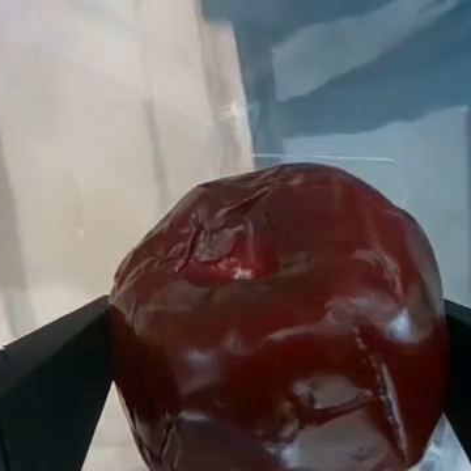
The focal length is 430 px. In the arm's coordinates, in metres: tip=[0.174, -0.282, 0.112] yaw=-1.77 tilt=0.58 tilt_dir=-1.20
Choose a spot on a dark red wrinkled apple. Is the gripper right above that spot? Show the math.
Dark red wrinkled apple: at (276, 329)
Spot straight below the gripper: (272, 313)
Gap right in the picture: about -0.022 m
Gap up in the picture: about 0.006 m, after correcting for the viewing angle (in raw pixels, the point is below the landing spot)
Picture right, in the arm's axes = (cos(yaw), sin(yaw)) = (cos(-1.77), sin(-1.77)) = (-0.198, -0.980)
Picture up, in the arm's axes = (-sin(yaw), cos(yaw)) = (0.980, -0.198)
Move = gap right * picture right + gap up * picture up = -0.022 * (-0.198, -0.980) + 0.006 * (0.980, -0.198) = (0.010, 0.020) m
Target = tip + move = (0.174, -0.282) + (0.010, 0.020) = (0.184, -0.262) m
Length of the move = sqrt(0.010^2 + 0.020^2) = 0.022 m
Lined up (within 0.02 m)? 0.022 >= 0.02, so no
